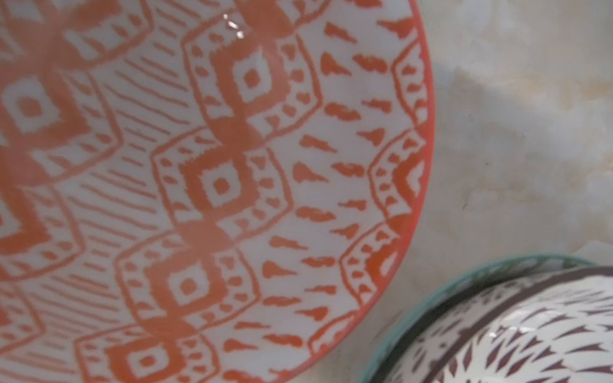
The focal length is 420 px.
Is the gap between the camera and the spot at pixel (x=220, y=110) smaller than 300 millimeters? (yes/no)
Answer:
Yes
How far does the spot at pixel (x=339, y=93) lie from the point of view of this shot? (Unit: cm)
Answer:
12.0 centimeters
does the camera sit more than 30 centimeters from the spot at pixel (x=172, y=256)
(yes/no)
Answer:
No
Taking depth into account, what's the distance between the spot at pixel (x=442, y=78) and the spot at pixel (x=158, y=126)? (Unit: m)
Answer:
0.098 meters
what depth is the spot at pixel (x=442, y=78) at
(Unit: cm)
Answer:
15.9 centimeters
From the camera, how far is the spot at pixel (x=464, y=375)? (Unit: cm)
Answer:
12.7 centimeters
